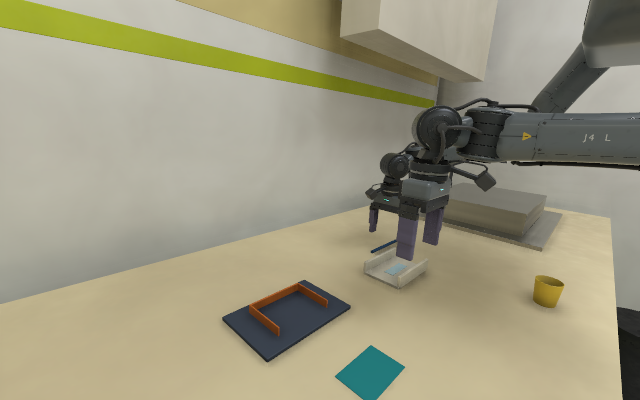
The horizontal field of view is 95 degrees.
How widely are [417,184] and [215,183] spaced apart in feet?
2.329

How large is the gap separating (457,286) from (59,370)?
2.511ft

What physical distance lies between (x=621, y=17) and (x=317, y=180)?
1.018 meters

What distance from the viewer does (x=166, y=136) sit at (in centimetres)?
83.4

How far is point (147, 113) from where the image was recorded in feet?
2.586

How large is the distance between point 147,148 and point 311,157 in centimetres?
64.0

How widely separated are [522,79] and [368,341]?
6.098 ft

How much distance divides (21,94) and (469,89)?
2.095m

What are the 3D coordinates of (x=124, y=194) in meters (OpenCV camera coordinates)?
(-0.527, -0.015, 0.788)

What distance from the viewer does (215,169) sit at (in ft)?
3.155

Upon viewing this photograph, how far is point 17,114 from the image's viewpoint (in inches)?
24.28

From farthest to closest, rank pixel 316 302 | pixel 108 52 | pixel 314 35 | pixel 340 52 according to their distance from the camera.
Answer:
pixel 340 52 → pixel 314 35 → pixel 108 52 → pixel 316 302

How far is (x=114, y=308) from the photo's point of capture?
56.0cm

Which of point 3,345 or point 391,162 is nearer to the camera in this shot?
point 3,345

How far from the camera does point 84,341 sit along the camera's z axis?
0.475m

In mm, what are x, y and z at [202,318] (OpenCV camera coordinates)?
(-219, 221, 545)

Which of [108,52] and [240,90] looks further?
[240,90]

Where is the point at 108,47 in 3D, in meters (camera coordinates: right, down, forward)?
(-0.507, -0.366, 0.701)

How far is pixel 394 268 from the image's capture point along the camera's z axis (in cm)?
76.3

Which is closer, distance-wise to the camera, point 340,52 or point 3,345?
point 3,345

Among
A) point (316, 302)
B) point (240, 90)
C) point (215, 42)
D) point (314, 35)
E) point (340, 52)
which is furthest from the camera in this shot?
point (340, 52)

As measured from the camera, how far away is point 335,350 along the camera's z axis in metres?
0.485

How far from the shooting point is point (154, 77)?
0.783 metres
